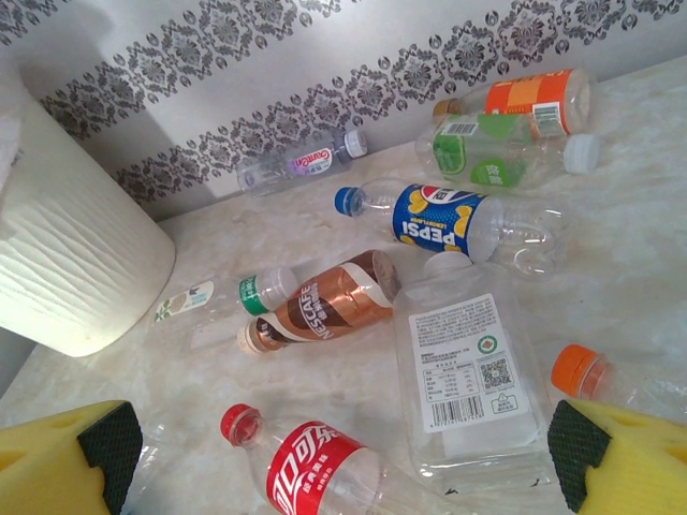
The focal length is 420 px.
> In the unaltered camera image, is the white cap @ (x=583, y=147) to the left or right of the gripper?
Right.
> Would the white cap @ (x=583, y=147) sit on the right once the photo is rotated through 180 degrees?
No.
